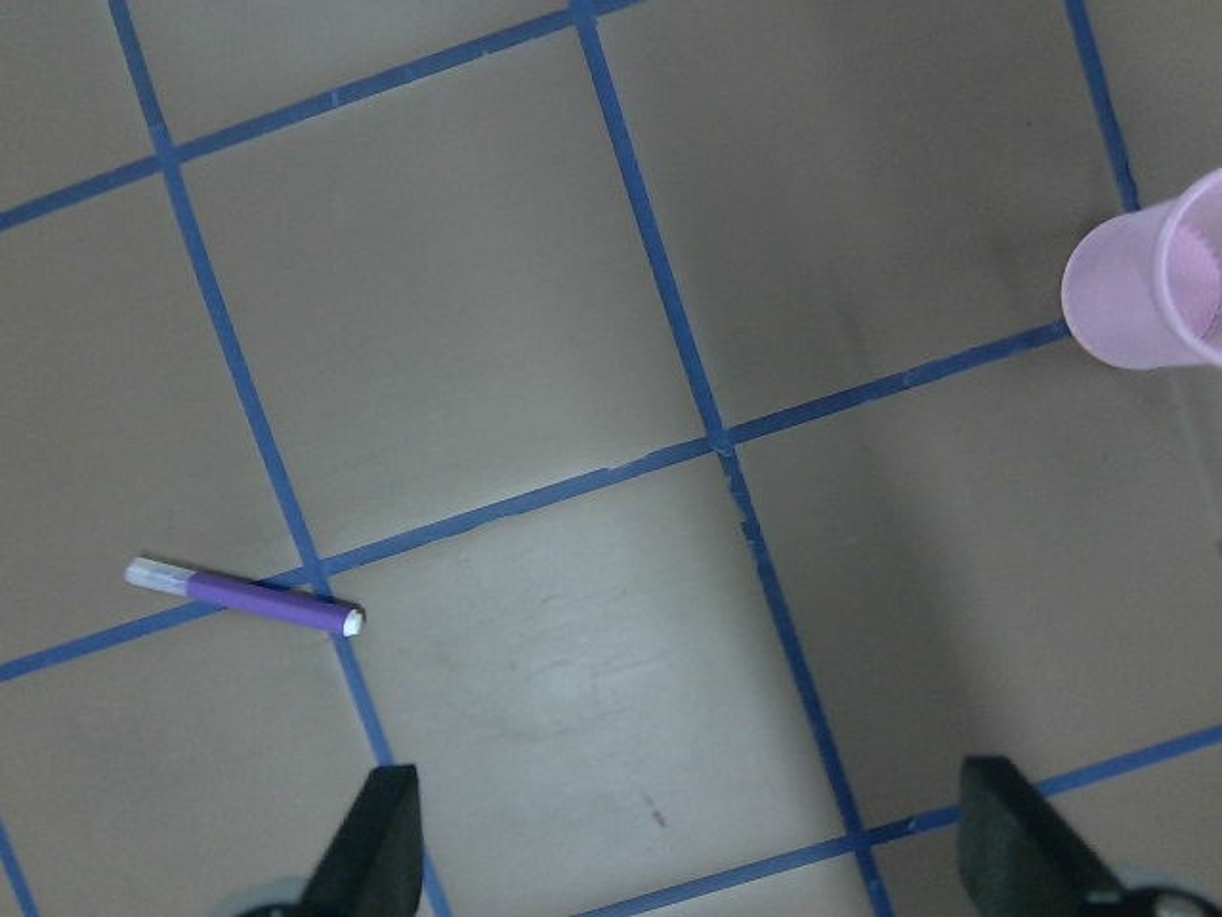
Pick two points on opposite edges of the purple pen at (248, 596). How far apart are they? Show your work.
Physical size ≈ 14.1 cm
Opposite edges: (127, 569), (362, 623)
Size in the image = sqrt((362 - 127)^2 + (623 - 569)^2) = 241 px
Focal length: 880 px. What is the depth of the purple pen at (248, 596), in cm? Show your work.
Depth = focal length * physical size / size in the image = 880 * 14.1 / 241 = 51.5 cm
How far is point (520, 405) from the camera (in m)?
0.480
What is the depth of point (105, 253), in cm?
48.9
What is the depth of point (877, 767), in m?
0.485
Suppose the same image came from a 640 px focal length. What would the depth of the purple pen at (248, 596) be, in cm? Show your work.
Depth = focal length * physical size / size in the image = 640 * 14.1 / 241 = 37.4 cm
